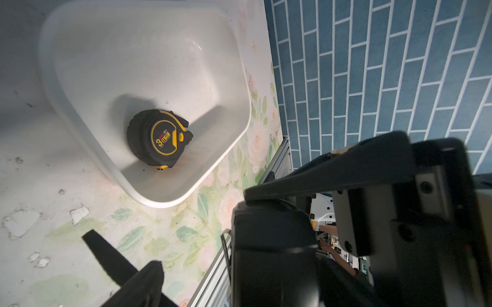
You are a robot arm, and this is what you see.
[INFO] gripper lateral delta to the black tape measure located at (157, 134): 9.1 centimetres to the left.
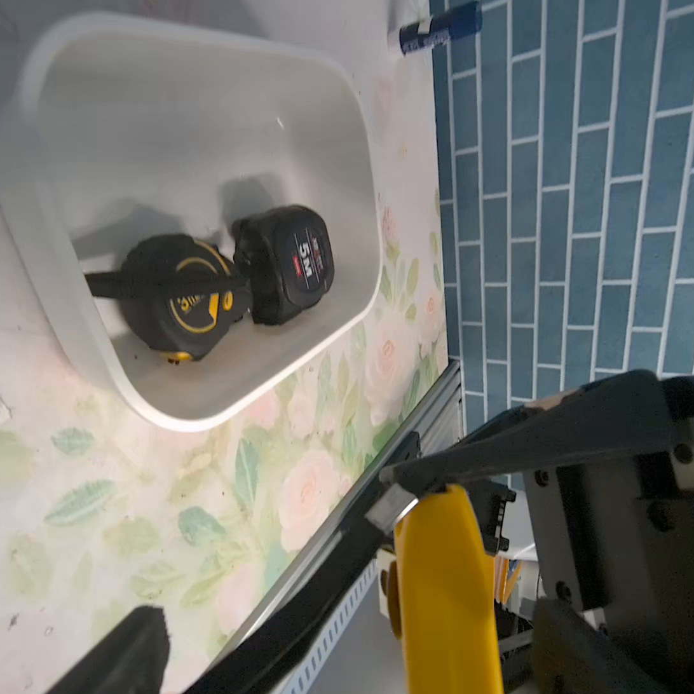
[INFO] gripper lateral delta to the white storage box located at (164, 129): 10.6 centimetres to the left.
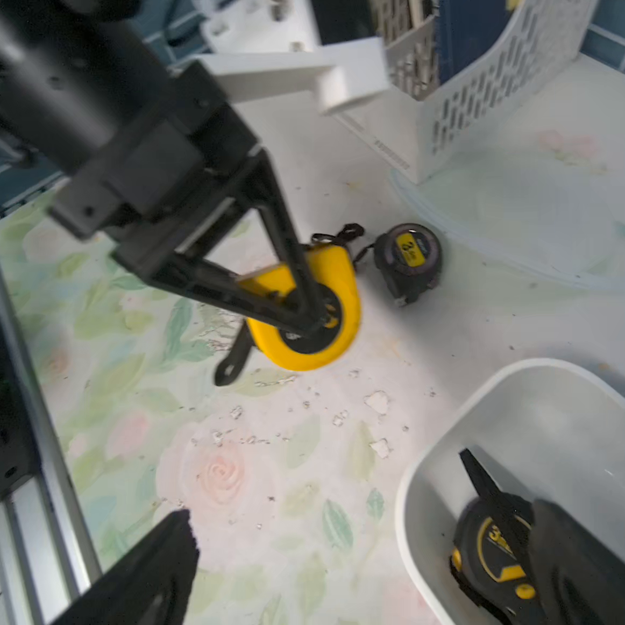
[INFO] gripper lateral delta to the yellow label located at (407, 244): 5.0 centimetres to the right.
